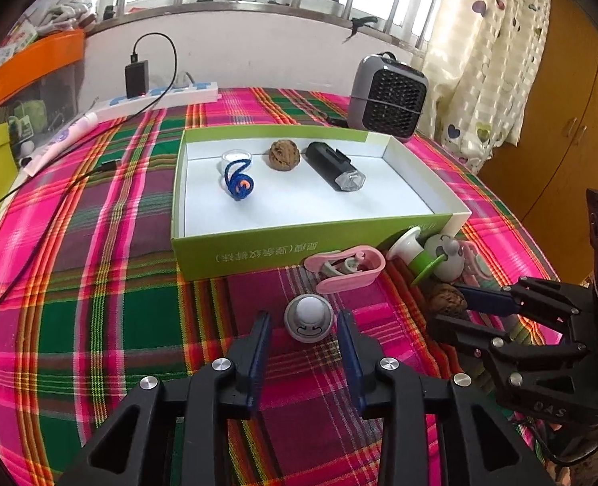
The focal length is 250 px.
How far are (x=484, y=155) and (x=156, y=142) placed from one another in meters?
0.994

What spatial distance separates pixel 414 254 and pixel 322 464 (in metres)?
0.139

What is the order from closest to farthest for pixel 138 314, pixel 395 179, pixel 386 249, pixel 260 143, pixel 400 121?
pixel 138 314 < pixel 386 249 < pixel 260 143 < pixel 395 179 < pixel 400 121

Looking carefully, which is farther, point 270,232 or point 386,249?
point 386,249

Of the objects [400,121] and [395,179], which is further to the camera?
[400,121]

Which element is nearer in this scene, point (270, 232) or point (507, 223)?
point (270, 232)

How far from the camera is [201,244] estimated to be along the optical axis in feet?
0.378

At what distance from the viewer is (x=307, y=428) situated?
0.093 m

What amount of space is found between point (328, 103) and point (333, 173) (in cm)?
33.2

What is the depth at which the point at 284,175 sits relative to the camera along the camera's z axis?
0.729 feet

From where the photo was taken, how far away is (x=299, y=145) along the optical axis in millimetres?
247

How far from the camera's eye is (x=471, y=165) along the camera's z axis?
720mm

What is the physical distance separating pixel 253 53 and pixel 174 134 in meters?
0.372

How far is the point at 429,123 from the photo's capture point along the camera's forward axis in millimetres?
670

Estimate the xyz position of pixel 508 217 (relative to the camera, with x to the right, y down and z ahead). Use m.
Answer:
(0.343, -0.047, 0.296)

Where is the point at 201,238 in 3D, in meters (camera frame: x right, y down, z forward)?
(-0.047, -0.002, 0.113)

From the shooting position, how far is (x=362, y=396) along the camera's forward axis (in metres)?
0.065

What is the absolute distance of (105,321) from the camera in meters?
0.106

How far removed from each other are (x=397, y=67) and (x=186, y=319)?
0.372m

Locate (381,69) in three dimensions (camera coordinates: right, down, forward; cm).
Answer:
(10.8, -23.5, 25.7)

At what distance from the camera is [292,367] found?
0.114 m

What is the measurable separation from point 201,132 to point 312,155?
0.111m

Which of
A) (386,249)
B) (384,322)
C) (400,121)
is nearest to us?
(384,322)
